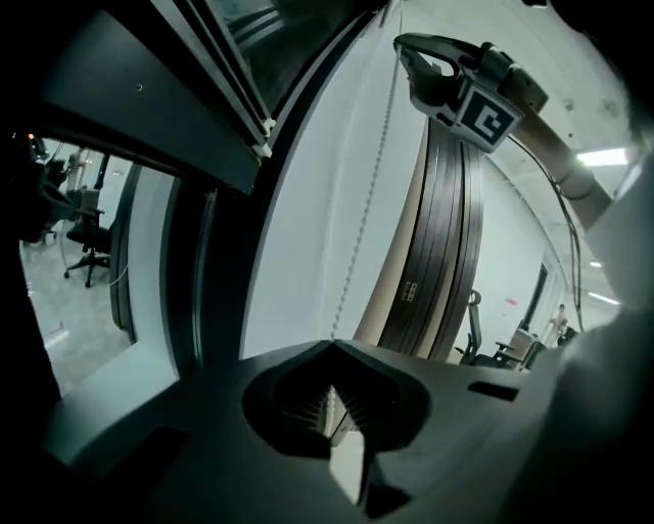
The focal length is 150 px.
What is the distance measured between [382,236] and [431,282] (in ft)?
1.223

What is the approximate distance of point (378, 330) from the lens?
0.431 m

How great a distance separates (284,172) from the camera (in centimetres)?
25.2

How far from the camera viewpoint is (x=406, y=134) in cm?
26.4

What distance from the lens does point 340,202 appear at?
28.3cm

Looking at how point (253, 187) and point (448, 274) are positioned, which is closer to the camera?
point (253, 187)

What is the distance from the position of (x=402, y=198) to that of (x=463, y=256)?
47.0 cm

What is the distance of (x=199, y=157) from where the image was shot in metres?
0.116

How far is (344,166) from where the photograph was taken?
0.272m

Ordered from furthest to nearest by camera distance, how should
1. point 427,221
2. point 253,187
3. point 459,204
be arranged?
point 459,204 → point 427,221 → point 253,187

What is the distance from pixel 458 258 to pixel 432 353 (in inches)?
18.49

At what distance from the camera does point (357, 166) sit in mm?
273

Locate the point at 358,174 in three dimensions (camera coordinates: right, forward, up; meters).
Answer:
(0.058, 0.276, 0.174)

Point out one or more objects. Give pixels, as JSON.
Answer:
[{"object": "chain", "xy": [371, 194]}]

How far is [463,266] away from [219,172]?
2.636 feet

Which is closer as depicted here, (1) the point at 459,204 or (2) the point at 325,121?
(2) the point at 325,121

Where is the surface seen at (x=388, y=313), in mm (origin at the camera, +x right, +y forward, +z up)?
(178, 427, -151)

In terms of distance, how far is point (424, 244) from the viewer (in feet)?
1.357
